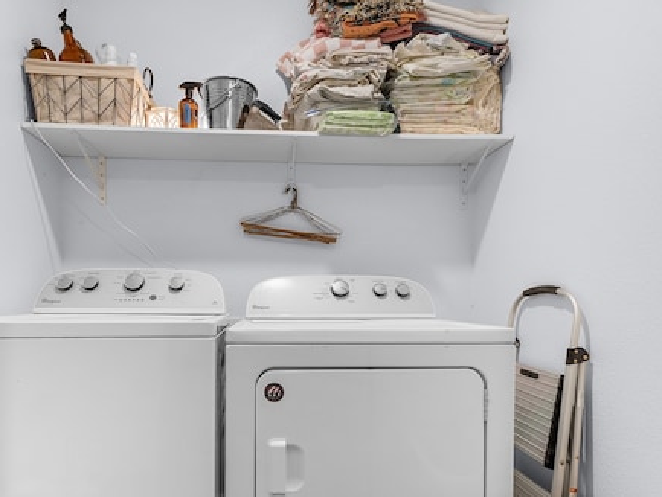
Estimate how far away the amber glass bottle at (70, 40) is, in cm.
162.1
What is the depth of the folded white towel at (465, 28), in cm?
166.2
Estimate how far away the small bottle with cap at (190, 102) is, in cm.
165.0
